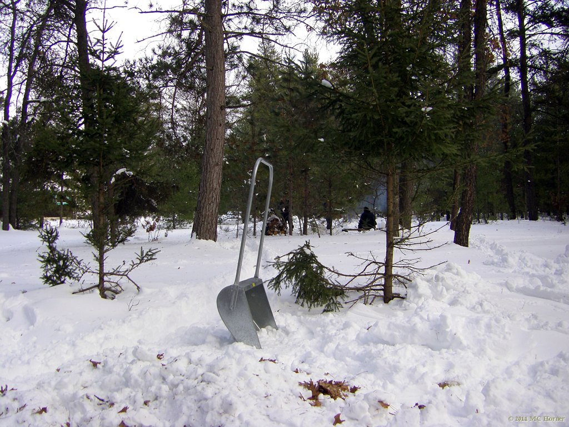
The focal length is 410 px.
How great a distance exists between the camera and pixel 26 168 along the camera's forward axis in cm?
1186

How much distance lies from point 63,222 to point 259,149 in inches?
864

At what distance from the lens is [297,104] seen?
1409cm

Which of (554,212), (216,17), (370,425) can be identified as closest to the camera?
(370,425)

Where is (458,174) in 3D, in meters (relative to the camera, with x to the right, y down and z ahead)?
(4.48, -1.01, 10.56)

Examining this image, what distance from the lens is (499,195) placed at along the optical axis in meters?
27.3

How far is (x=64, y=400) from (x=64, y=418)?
20 cm

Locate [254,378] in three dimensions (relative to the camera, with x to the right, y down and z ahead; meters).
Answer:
(-0.22, 1.17, 2.91)

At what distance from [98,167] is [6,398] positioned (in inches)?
114

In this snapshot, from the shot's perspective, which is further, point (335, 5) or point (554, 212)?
point (554, 212)

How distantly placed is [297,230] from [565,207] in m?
14.0

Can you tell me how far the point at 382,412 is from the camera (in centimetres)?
260

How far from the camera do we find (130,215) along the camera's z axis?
13.1m

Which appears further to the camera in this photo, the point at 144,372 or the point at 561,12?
the point at 561,12

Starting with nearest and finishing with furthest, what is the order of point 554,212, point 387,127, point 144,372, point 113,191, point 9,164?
point 144,372 < point 387,127 < point 113,191 < point 9,164 < point 554,212

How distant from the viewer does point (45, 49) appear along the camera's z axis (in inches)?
402

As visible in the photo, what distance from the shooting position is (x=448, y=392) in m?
2.79

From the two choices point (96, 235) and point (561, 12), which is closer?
point (96, 235)

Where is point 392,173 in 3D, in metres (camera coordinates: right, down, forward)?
(1.30, -0.48, 4.93)

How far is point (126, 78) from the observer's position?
5254mm

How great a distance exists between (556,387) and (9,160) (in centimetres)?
2318

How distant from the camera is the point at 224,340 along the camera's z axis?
3873 mm

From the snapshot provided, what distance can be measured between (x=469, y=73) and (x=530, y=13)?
17744mm
